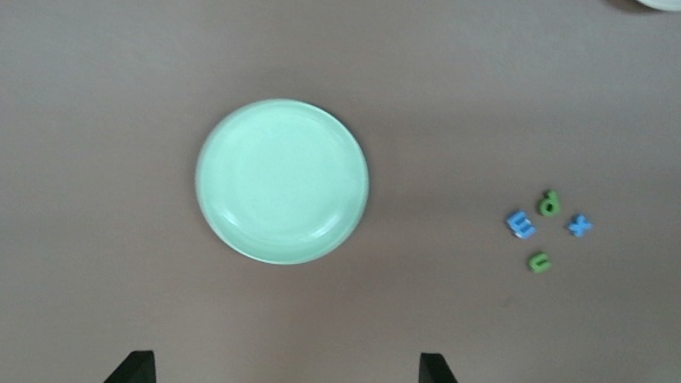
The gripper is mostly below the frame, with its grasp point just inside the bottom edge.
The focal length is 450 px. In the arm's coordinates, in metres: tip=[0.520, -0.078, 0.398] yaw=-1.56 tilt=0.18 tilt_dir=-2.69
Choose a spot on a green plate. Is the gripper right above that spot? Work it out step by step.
Green plate: at (282, 180)
Going straight down, the gripper lands at: (281, 179)
Offset right in the image ≈ 0.001 m
Offset up in the image ≈ -0.002 m
Image right, in the arm's axes = (cos(yaw), sin(yaw)) = (cos(-1.56), sin(-1.56)) = (0.011, -1.000)
Image up, in the arm's axes = (-sin(yaw), cos(yaw)) = (1.000, 0.011)
Move = offset right × image right + offset up × image up = 0.001 × (0.011, -1.000) + (-0.002) × (1.000, 0.011) = (-0.002, -0.001) m
Goal = tip + move = (0.520, -0.078) + (-0.002, -0.001) = (0.518, -0.079) m
Distance to move = √((-0.002)² + (-0.001)²) = 0.002 m
Lined up (within 0.02 m)? 0.002 < 0.02, so yes
